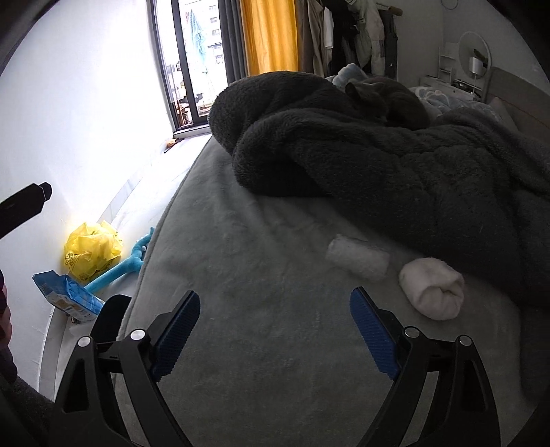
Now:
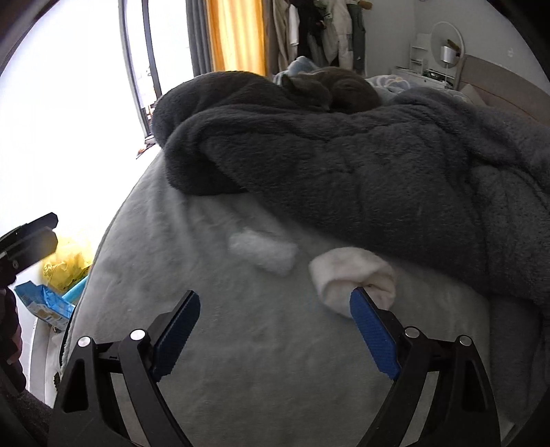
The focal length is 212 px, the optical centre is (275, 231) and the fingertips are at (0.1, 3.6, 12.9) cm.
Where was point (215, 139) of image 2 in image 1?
[307, 142]
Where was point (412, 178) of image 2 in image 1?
[475, 199]
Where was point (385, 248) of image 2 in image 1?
[451, 260]
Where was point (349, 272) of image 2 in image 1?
[439, 280]
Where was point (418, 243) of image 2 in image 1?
[477, 257]
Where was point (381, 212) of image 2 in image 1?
[452, 228]
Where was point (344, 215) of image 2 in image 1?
[423, 228]
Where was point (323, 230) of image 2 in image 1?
[396, 240]
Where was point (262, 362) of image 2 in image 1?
[366, 364]
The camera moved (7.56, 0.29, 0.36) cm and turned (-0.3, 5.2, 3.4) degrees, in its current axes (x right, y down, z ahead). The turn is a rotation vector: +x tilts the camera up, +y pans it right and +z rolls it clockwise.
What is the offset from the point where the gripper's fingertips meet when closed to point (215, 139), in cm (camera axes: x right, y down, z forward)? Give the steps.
Same point in image 1: (307, 142)
Lens distortion: too large to triangulate
Estimated depth ≈ 21.4 cm
Right of the camera ≈ -6.7 cm
Down from the camera ≈ -10.4 cm
From the fingertips = (right, down, depth) − fingertips = (-6.7, -10.4, 21.4) − (0.1, 3.6, 12.9) = (-6.8, -14.0, 8.5) cm
If I closed now, would that point be between the fingertips? no
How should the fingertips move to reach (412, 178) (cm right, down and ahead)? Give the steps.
Same point in image 1: (475, 199)
Lens distortion: too large to triangulate
Estimated depth ≈ 18.0 cm
Right of the camera ≈ 14.2 cm
Down from the camera ≈ -5.5 cm
From the fingertips = (right, down, depth) − fingertips = (14.2, -5.5, 18.0) − (0.1, 3.6, 12.9) = (14.1, -9.1, 5.1) cm
If I closed now, would that point be between the fingertips? no
